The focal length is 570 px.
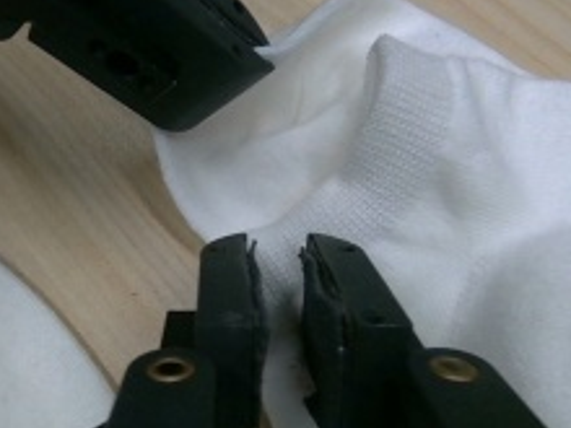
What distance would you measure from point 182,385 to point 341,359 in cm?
2.1

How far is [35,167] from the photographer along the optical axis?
0.412ft

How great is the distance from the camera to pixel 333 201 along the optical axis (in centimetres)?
10.1

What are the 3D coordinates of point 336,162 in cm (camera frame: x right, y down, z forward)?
(0.9, -1.0, 10.9)

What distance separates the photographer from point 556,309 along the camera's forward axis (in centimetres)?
9.2

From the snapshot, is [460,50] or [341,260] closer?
[341,260]

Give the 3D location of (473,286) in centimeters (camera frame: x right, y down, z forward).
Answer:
(3.1, 1.2, 9.8)

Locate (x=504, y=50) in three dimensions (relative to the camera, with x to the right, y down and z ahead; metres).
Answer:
(0.056, -0.042, 0.153)

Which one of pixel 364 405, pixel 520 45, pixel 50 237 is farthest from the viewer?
pixel 520 45

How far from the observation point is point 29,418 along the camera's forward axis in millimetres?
98

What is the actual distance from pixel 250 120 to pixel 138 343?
5.0cm

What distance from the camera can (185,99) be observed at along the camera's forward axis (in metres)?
0.104

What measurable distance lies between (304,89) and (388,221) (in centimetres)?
3.2

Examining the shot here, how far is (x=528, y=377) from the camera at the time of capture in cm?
8.7

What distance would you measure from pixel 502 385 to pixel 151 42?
74 millimetres

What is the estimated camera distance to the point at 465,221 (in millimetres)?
100

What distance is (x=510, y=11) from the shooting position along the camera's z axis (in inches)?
6.29

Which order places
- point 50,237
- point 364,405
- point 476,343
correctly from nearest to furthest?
1. point 364,405
2. point 476,343
3. point 50,237

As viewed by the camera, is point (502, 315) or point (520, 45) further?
point (520, 45)

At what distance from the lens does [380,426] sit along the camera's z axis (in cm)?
7.2

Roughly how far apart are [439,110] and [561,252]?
0.102 feet

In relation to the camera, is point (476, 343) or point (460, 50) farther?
point (460, 50)

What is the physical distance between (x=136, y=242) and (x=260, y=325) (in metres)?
0.053
